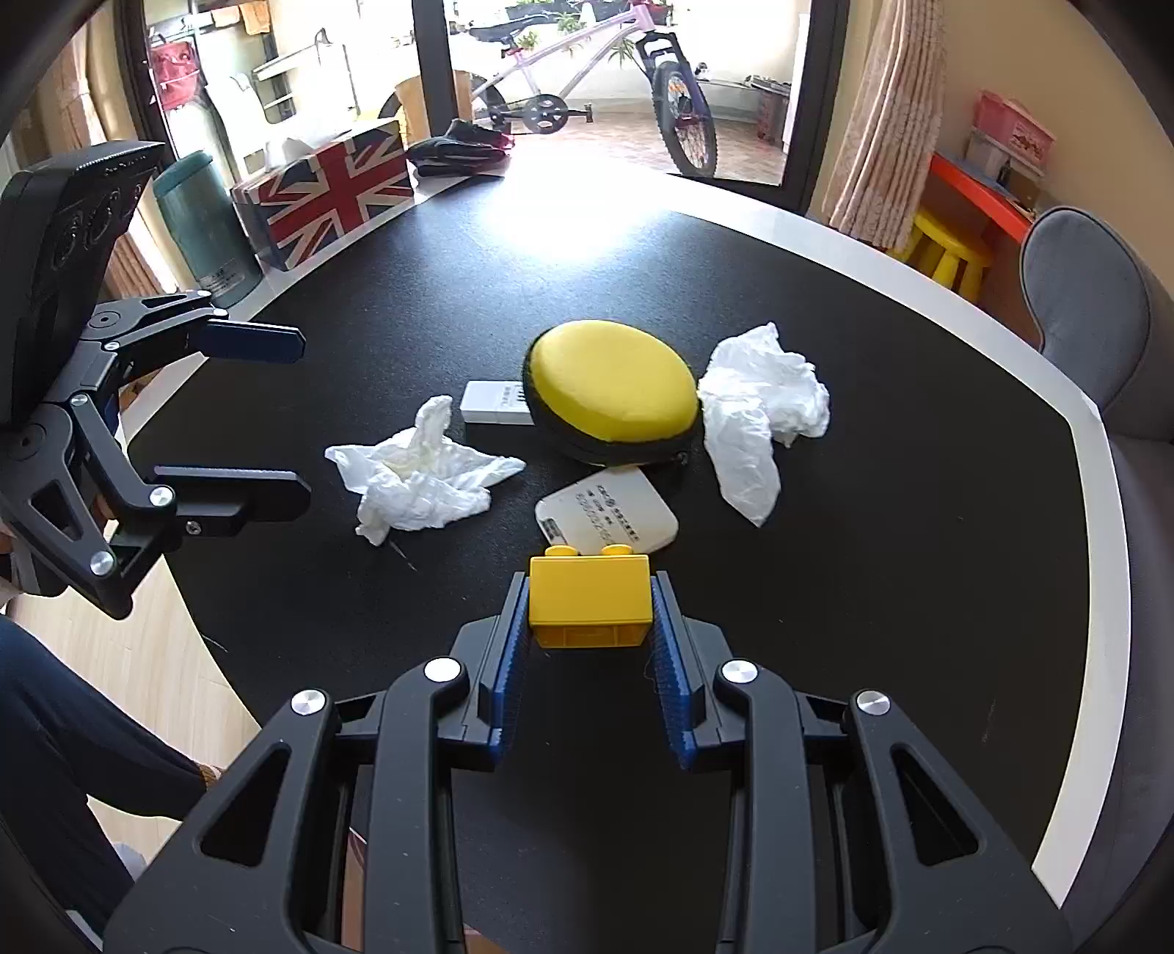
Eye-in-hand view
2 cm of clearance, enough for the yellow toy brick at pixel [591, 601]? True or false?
false
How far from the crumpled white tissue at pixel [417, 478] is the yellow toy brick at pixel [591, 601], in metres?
Just about 0.090 m.
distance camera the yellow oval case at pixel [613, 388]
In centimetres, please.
Looks like 17.1 cm.
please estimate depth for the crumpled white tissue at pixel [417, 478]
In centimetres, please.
Approximately 16.3 cm.
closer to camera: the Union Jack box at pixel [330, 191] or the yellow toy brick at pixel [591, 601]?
The yellow toy brick is the nearer one.
